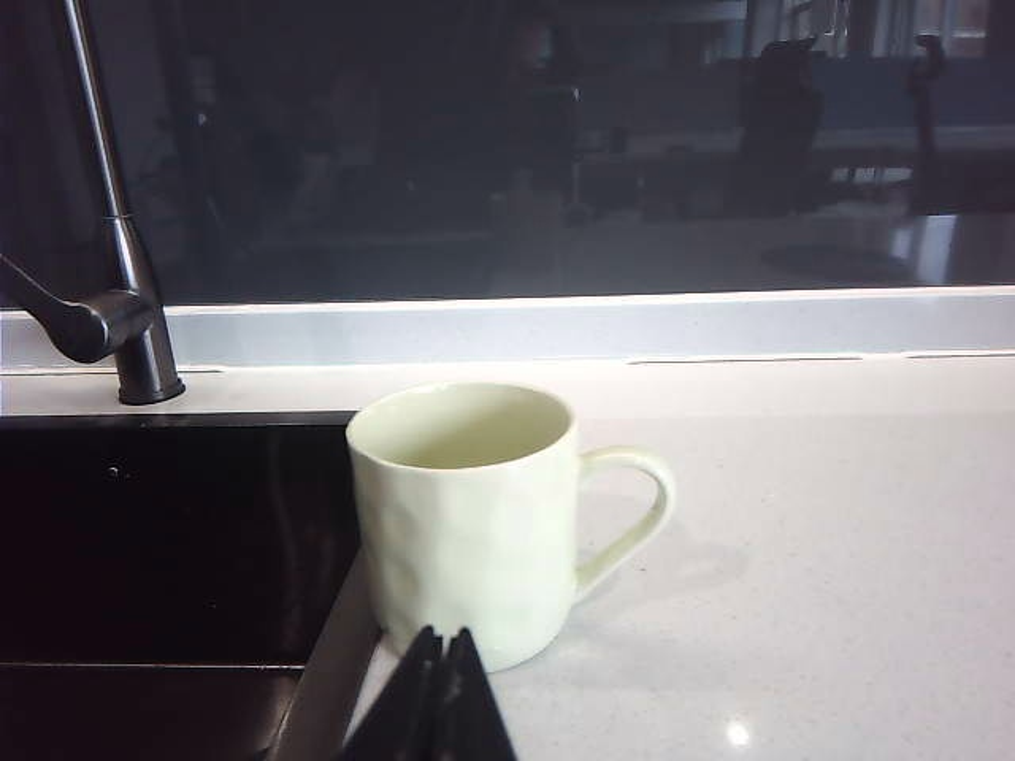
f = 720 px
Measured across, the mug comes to 12.5 centimeters.
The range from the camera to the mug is 26.1 centimeters.
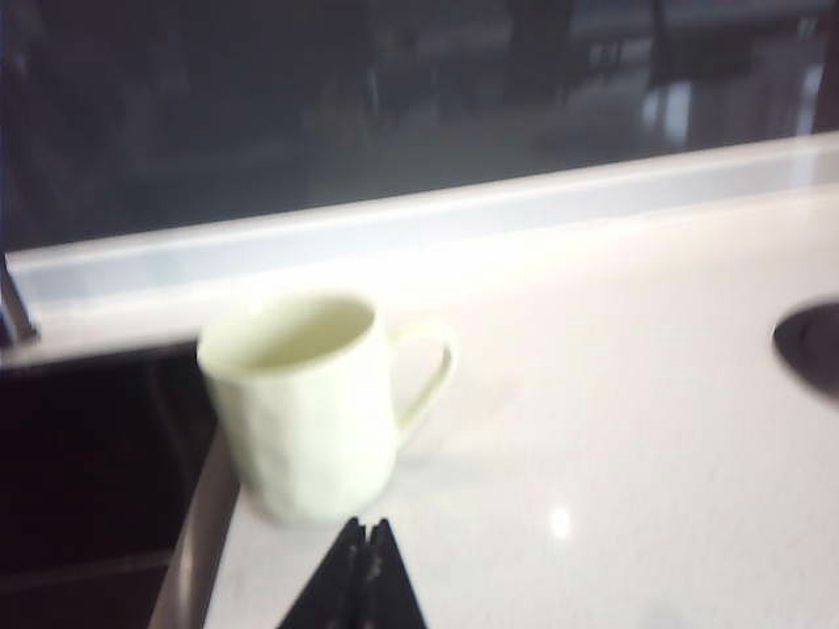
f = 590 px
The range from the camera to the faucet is 53.7 centimeters.
